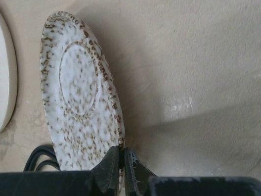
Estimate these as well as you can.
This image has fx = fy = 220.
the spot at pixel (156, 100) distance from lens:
161 mm
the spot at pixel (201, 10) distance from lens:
135 mm
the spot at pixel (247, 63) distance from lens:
125 mm
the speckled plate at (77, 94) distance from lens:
192 mm
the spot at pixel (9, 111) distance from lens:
277 mm
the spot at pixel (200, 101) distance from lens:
144 mm
